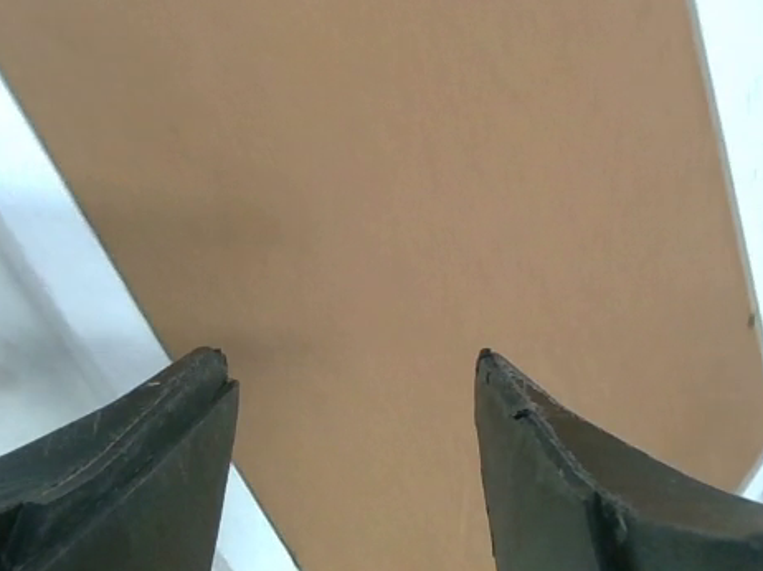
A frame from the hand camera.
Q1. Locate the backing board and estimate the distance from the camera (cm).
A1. (372, 126), 25 cm

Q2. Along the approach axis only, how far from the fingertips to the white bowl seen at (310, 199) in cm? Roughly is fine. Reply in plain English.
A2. I don't see a white bowl.

